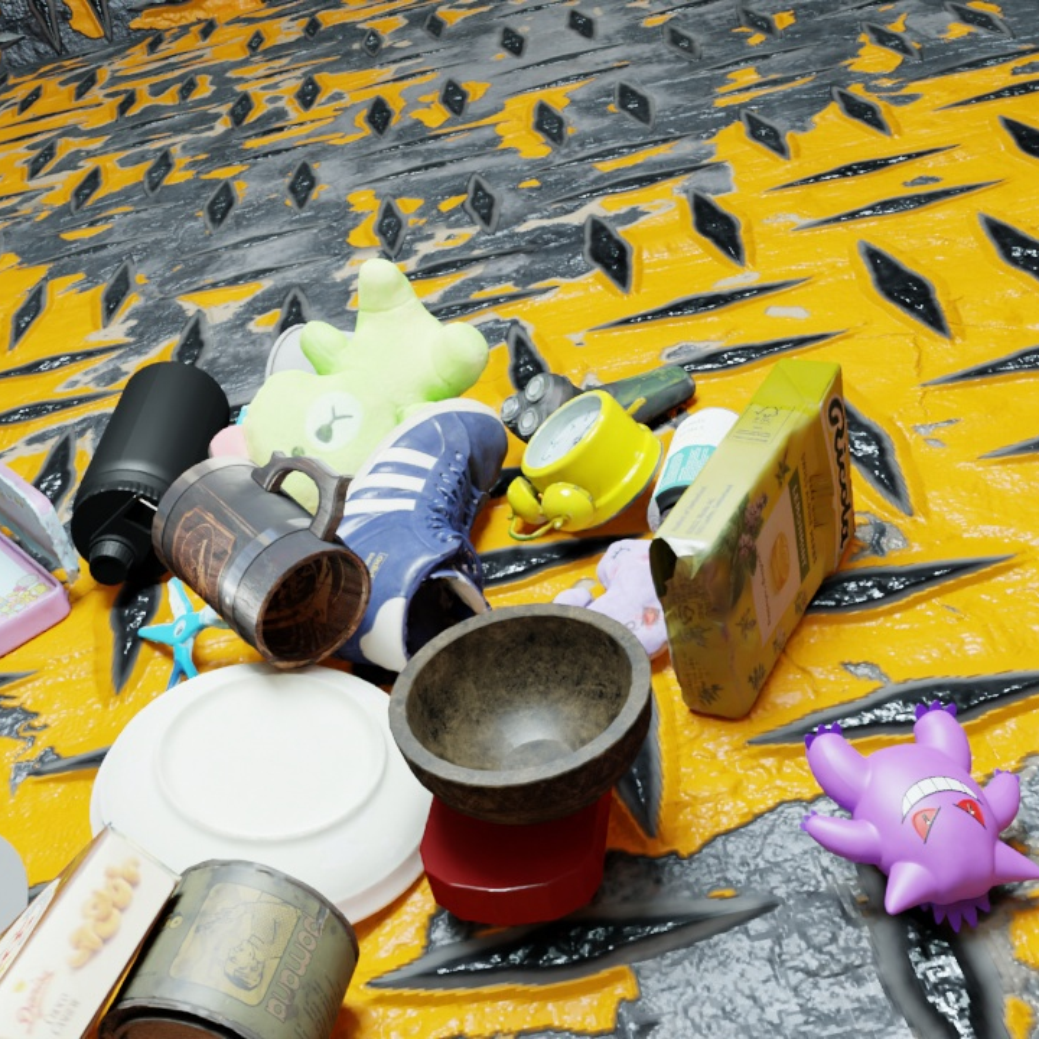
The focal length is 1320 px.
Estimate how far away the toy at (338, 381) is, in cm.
93.0
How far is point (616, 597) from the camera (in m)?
0.751
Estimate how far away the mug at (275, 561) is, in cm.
72.9
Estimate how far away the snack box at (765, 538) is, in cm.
71.5
